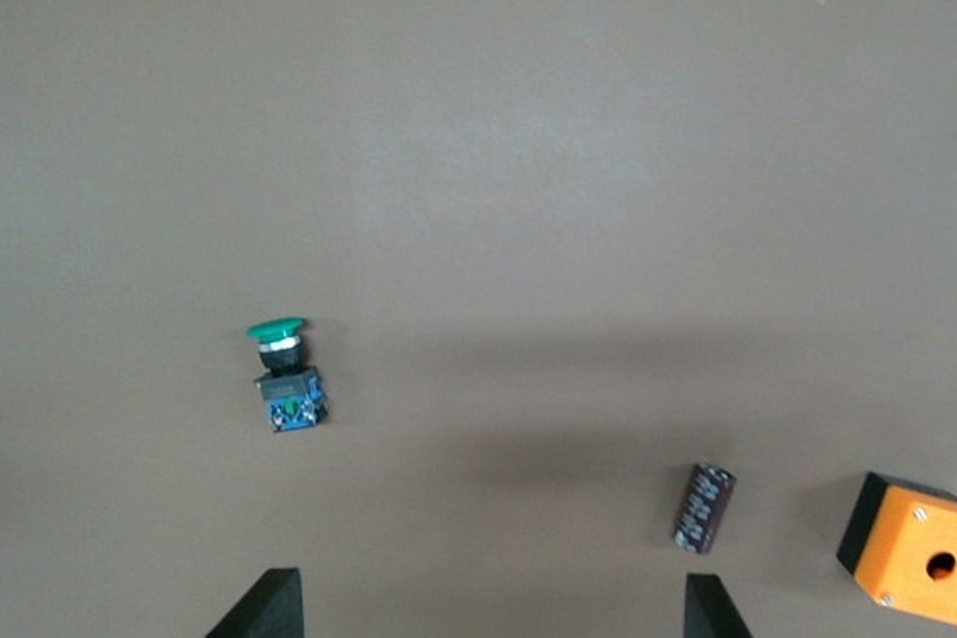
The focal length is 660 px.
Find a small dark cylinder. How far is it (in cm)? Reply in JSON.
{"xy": [702, 507], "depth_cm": 48.1}
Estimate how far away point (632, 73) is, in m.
0.45
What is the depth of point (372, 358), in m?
0.48
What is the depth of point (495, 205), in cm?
46.4
